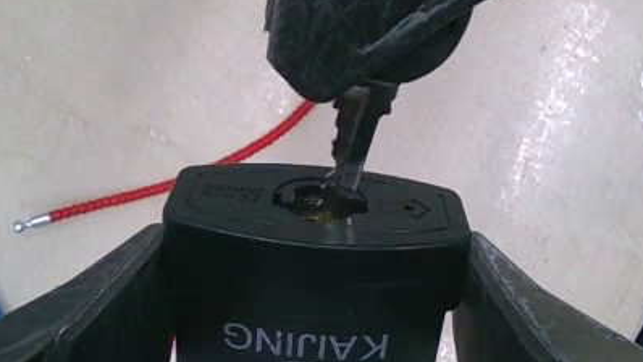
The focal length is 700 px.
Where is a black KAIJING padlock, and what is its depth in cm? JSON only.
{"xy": [317, 291], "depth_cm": 12.2}
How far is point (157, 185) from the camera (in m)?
0.330
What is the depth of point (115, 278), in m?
0.107
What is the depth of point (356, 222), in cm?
12.7
